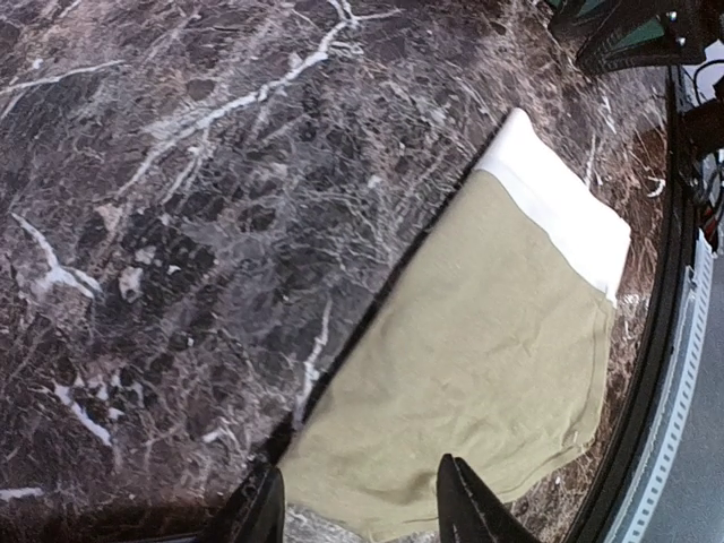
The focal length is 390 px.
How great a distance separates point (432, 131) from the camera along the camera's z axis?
8.92 inches

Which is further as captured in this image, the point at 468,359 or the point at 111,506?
the point at 468,359

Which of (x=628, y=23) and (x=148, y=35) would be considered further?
(x=148, y=35)

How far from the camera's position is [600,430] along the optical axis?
23.3 centimetres

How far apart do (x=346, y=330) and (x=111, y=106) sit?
178 millimetres

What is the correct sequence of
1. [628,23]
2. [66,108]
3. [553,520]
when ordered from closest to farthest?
[628,23]
[66,108]
[553,520]

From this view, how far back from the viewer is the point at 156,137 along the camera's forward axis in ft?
0.584

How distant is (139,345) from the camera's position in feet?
0.530

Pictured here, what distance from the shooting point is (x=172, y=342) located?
0.546 ft

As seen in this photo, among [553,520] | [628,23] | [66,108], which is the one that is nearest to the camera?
[628,23]

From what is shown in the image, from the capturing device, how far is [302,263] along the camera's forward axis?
0.191 m

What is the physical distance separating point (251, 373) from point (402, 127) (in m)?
0.162

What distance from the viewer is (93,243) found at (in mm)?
161

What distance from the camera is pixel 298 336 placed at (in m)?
0.184

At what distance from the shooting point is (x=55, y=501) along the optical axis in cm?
13.2

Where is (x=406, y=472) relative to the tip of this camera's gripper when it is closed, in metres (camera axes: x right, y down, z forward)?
(0.025, 0.047, 0.086)

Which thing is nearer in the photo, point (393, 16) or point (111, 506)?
point (111, 506)

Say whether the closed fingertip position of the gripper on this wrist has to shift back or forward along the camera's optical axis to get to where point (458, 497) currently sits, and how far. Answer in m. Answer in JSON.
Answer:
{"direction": "back", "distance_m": 0.020}

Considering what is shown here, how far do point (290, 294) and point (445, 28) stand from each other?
22.9 centimetres

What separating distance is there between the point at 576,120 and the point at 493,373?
0.746ft

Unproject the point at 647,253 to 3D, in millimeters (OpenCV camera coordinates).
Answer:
(266, -17, 280)

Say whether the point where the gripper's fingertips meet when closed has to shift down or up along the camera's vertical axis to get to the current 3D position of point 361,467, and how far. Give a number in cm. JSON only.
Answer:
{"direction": "down", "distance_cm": 3.9}

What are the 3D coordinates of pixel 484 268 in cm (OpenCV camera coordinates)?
(7.7, -0.2, 21.6)

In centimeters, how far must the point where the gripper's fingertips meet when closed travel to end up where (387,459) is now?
9.4

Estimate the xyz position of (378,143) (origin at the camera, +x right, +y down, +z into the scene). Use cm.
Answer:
(1.5, -7.4, 21.4)

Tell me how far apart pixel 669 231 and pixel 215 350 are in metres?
0.412

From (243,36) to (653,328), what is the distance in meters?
0.390
